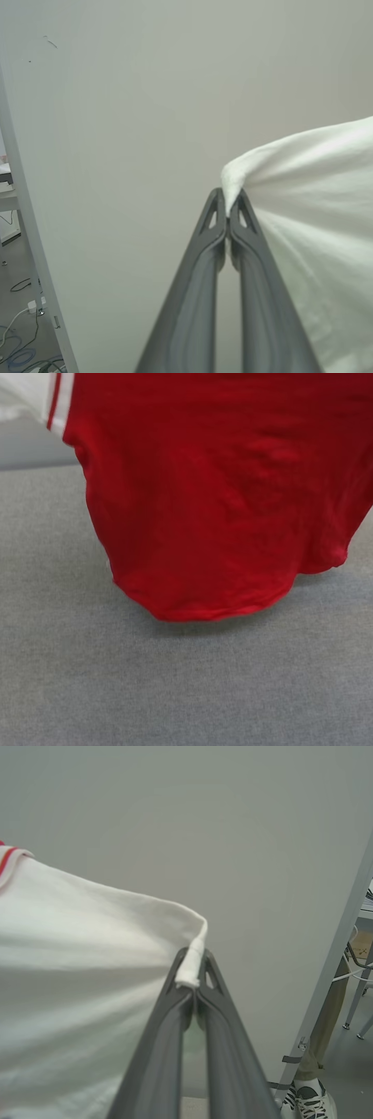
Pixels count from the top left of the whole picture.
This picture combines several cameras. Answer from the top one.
viewer distance to the pale partition panel at <197, 77>: 491 millimeters.
distance camera to the point at <132, 79>: 490 millimeters.
d_depth(the point at <81, 347>, the point at <247, 118>): 148 millimeters.
the point at <60, 189> distance to camera: 549 millimeters.
estimated depth of the point at <287, 55>: 479 millimeters.
the point at <235, 74> range from camera: 490 millimeters.
Euclidean distance the pale partition panel at <197, 77> to the point at <287, 55>: 188 millimeters.
